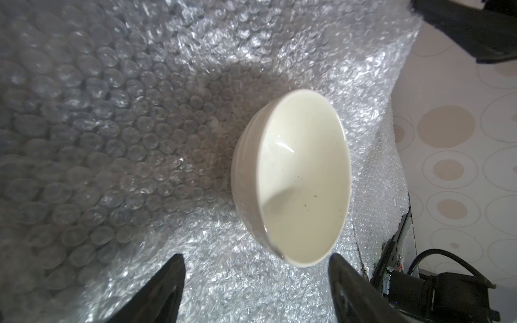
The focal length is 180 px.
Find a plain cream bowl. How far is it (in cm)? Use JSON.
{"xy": [291, 174], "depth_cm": 18.4}
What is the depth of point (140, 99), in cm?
11.6
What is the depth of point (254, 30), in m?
0.181
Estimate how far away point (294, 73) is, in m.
0.219
